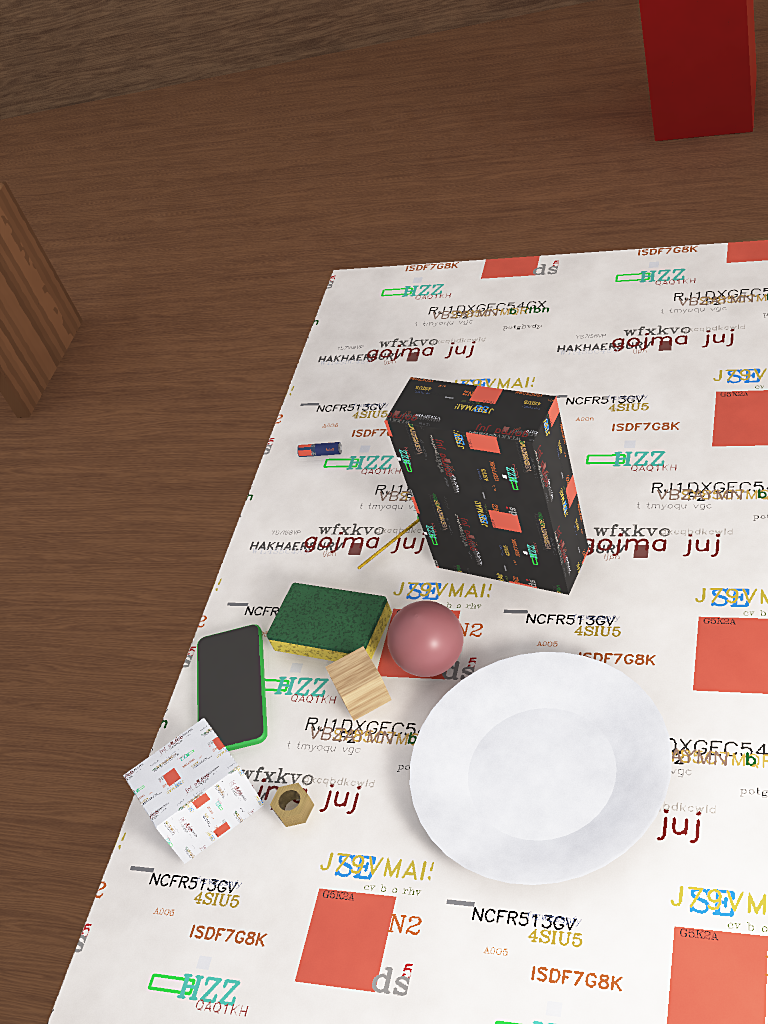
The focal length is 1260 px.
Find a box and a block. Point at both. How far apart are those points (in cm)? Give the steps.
Box: pixel (193, 790), depth ≈ 110.3 cm
Block: pixel (358, 683), depth ≈ 116.9 cm
Offset across the image ≈ 16.6 cm
Depth offset = 116.9 - 110.3 = 6.6 cm
Distance = sqrt(offset across the image^2 + depth offset^2) = sqrt(16.6^2 + 6.6^2) = 17.9 cm
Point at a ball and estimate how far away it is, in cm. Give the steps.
Location: (425, 638)
Edges: (425, 600), (425, 676)
Size in the image = 676 - 600 = 76 px
True size ≈ 7.0 cm
Depth = focal length * true size / size in the image = 1260 * 7.0 / 76 = 116.1 cm
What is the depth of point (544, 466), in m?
1.109
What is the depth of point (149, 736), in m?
2.097
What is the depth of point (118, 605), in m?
2.316
